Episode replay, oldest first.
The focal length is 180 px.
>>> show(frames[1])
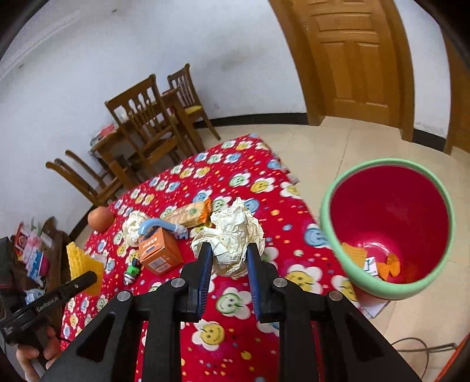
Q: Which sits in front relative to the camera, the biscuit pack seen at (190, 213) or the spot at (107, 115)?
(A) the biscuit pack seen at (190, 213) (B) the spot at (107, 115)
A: A
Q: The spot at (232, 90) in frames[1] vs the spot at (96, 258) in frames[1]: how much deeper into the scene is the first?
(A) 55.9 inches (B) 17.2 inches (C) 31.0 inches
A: A
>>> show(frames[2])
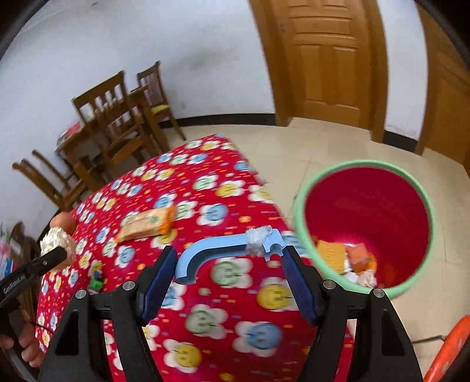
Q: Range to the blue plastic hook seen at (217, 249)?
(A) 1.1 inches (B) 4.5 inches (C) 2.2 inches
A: B
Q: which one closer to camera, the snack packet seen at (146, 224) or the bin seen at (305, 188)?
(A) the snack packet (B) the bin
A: A
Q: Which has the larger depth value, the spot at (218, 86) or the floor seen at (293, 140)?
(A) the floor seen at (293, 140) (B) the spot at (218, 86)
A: B
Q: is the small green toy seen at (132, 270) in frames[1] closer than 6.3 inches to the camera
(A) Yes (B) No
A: B
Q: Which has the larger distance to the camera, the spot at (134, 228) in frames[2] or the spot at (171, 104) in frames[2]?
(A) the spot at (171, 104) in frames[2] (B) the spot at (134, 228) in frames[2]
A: A
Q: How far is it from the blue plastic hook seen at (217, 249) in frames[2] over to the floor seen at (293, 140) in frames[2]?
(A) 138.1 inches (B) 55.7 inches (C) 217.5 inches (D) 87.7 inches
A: B
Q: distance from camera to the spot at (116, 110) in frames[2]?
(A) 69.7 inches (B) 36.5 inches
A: B
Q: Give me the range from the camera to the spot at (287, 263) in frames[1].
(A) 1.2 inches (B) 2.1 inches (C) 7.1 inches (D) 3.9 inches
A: C
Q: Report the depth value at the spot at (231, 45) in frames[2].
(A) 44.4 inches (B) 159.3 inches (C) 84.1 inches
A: A
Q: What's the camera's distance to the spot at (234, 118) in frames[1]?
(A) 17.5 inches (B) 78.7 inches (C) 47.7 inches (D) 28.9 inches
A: B
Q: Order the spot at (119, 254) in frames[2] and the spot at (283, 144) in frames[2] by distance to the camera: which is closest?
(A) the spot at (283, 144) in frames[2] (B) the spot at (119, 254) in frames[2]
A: B
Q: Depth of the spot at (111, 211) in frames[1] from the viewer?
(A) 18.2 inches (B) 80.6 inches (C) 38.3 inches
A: A
